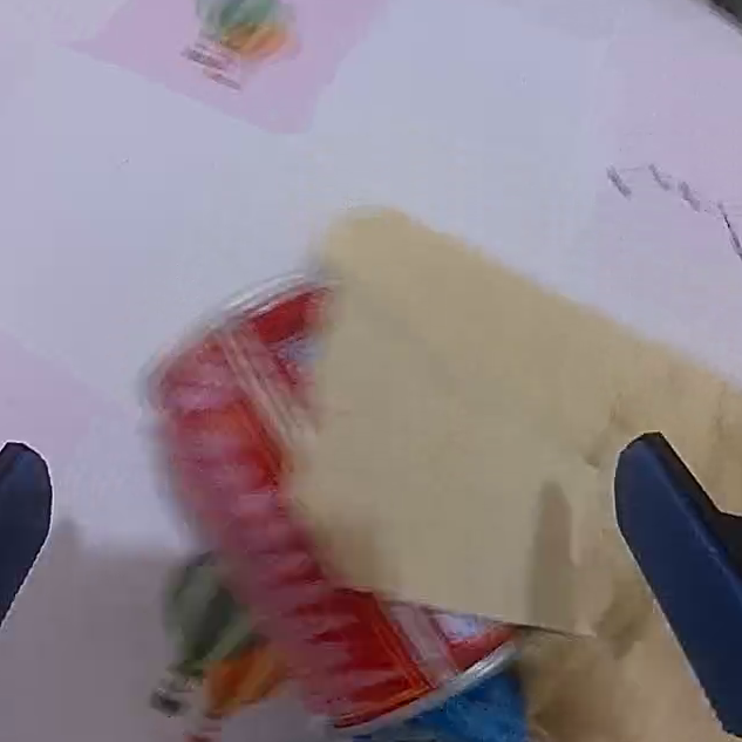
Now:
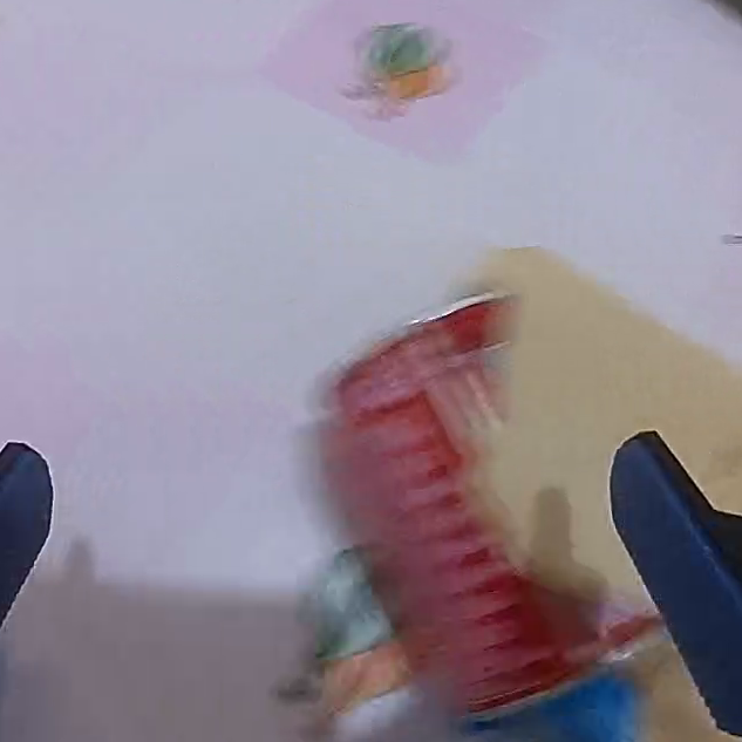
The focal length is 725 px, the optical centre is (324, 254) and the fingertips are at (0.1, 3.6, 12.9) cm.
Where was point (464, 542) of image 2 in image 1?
[294, 557]
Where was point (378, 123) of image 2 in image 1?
[218, 88]
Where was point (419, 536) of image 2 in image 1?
[257, 545]
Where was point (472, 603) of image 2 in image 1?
[310, 620]
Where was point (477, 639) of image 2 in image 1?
[324, 656]
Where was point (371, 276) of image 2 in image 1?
[207, 255]
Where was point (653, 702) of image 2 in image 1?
[531, 706]
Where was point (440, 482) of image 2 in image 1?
[270, 487]
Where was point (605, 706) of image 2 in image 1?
[477, 714]
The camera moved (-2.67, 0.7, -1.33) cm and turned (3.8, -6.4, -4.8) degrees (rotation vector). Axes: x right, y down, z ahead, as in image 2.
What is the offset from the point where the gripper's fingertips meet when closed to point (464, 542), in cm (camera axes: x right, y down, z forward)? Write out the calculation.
Same point in image 1: (294, 557)
Lens distortion: too large to triangulate
Depth ≈ 14.2 cm
Right of the camera ≈ 3.0 cm
Down from the camera ≈ 6.1 cm
Offset = (right, down, depth) − fingertips = (3.0, 6.1, 14.2) − (0.1, 3.6, 12.9) = (2.9, 2.5, 1.3) cm
If I closed now, would that point be between the fingertips? no
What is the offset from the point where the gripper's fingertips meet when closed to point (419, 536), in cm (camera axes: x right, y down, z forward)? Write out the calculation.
Same point in image 1: (257, 545)
Lens distortion: too large to triangulate
Depth ≈ 14.7 cm
Right of the camera ≈ 2.0 cm
Down from the camera ≈ 6.1 cm
Offset = (right, down, depth) − fingertips = (2.0, 6.1, 14.7) − (0.1, 3.6, 12.9) = (1.9, 2.5, 1.8) cm
If I closed now, would that point be between the fingertips? no
